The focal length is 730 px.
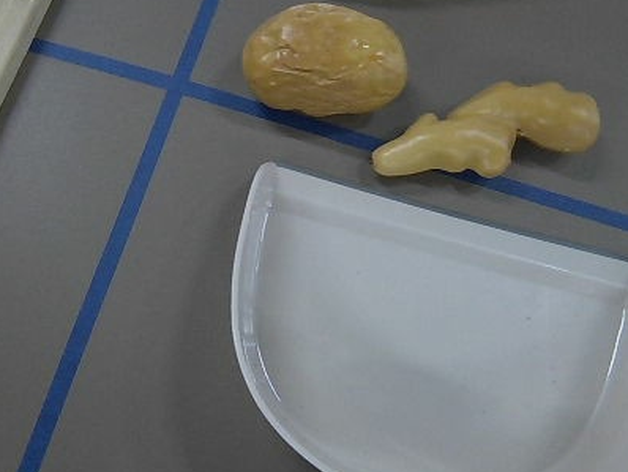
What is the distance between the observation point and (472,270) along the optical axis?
0.42 metres

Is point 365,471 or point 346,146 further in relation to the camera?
point 346,146

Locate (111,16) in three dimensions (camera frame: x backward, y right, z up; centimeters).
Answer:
(-44.7, -12.6, 13.6)

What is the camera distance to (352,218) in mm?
422

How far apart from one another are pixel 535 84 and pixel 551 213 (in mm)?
85

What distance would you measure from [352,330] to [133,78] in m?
0.20

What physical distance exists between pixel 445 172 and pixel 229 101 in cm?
13.6

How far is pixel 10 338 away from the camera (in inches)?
15.12

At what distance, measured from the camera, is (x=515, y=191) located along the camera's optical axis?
17.41 inches

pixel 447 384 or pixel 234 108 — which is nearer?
pixel 447 384

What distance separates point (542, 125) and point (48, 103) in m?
0.29

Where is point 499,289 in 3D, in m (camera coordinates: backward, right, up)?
(-0.421, 0.104, -0.030)

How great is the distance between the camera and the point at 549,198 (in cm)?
44.4

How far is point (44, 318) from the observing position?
0.39m

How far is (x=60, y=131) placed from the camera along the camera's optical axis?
0.42 meters

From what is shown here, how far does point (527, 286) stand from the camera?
0.42 meters

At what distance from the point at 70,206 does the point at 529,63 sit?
29.4 centimetres

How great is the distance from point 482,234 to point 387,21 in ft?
0.49

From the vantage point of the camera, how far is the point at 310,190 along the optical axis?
42.4 centimetres

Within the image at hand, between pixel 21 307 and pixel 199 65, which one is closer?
pixel 21 307

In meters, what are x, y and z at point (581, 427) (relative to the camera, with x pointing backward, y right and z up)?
(-0.404, 0.142, -0.102)
